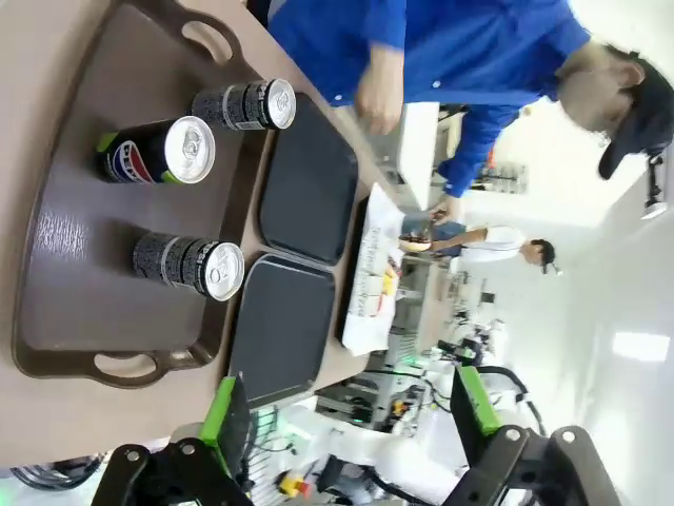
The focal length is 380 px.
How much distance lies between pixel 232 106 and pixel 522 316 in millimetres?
4704

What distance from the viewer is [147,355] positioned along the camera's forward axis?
0.39m

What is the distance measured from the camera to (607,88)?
0.51 m

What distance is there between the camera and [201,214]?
45.1cm

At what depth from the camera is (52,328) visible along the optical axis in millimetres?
277

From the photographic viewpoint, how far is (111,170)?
0.951ft

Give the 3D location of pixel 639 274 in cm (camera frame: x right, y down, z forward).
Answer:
(322.8, 17.3, 316.2)

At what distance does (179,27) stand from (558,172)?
4.62 metres

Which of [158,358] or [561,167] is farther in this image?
[561,167]

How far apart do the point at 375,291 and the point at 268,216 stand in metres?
0.48

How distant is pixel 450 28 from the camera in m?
0.56

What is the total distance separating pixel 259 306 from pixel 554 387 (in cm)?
462.2

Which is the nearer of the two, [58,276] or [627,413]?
[58,276]

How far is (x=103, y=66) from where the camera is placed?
0.28 meters

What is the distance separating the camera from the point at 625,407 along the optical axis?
2.90m

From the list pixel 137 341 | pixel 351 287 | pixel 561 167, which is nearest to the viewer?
pixel 137 341

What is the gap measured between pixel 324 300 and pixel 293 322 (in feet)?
0.43

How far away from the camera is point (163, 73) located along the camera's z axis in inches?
13.90

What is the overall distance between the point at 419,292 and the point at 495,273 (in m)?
2.00

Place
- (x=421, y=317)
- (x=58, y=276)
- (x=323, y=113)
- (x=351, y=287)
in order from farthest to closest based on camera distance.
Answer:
(x=421, y=317) → (x=351, y=287) → (x=323, y=113) → (x=58, y=276)

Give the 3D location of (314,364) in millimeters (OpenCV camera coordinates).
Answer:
(-49, 232, 817)

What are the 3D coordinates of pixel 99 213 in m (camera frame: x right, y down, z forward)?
(-0.228, -0.043, 0.317)

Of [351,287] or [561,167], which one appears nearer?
[351,287]
